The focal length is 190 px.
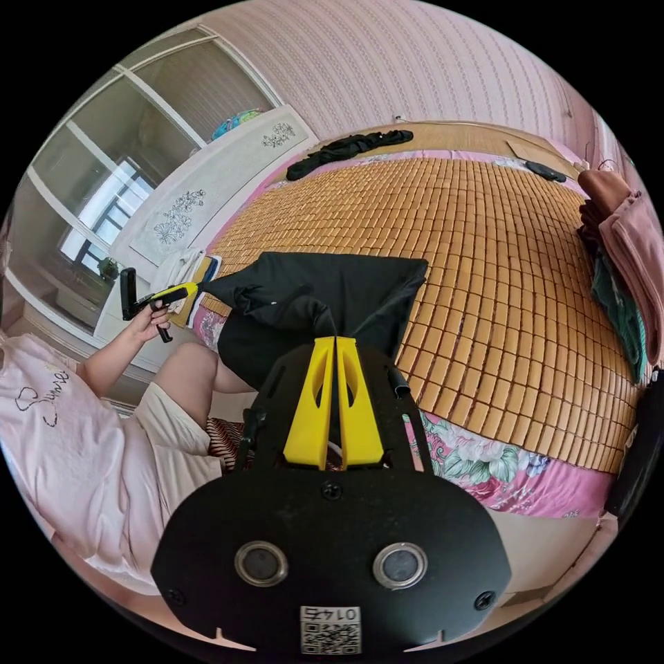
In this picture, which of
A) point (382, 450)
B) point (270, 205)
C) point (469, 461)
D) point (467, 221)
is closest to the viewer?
point (382, 450)

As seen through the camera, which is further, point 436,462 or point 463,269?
point 463,269

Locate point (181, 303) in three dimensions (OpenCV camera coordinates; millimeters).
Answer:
(-603, -134, 627)

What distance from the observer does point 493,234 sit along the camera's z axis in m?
0.284

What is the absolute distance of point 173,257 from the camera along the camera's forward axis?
1.959ft

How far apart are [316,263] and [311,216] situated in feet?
0.955

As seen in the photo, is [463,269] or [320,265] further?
[320,265]

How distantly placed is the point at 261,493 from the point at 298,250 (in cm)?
55.6

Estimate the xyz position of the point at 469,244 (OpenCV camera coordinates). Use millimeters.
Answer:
(271, -184, 300)

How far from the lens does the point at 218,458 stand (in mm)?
320

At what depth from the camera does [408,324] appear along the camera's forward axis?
0.295 metres

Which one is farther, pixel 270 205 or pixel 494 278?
pixel 270 205

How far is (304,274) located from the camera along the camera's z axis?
42.0 centimetres

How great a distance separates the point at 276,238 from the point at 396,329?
1.796ft

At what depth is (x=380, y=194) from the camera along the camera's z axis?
48.3 centimetres

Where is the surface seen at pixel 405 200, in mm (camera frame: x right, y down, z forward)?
(197, -369, 425)

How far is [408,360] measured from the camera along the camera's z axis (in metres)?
0.273

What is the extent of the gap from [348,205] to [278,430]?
0.640 metres

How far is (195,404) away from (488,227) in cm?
81.1

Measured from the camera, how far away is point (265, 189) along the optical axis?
1.045 m

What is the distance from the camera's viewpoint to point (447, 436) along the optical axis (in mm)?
213

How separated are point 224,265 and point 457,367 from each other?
0.881 meters

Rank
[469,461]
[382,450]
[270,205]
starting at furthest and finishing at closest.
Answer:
[270,205]
[469,461]
[382,450]
